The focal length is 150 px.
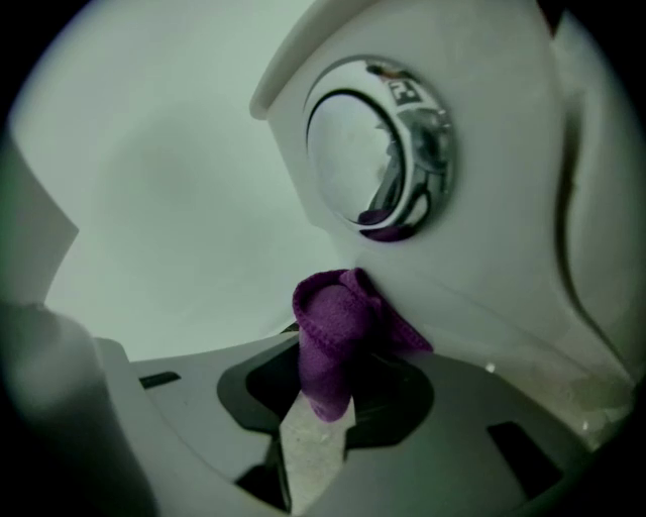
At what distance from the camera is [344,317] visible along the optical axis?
0.09 m

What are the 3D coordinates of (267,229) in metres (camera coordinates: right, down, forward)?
(-0.132, -0.066, 0.341)

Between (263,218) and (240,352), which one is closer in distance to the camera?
(240,352)

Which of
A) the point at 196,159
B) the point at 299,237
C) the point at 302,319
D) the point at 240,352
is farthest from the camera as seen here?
the point at 299,237

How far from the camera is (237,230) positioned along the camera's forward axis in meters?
0.31

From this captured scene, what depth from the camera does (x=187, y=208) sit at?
23.6cm

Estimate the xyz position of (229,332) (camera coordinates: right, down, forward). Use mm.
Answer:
(-272, 214, 370)

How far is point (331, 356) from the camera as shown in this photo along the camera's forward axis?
0.08m

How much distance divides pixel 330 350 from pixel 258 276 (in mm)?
336

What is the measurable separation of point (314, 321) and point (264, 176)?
325mm

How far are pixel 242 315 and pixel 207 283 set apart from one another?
0.437 ft

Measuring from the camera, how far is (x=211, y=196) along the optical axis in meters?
0.26

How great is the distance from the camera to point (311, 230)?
40.1cm

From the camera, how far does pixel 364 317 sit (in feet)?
0.29

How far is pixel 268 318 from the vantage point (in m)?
0.42

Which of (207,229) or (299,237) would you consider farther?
(299,237)
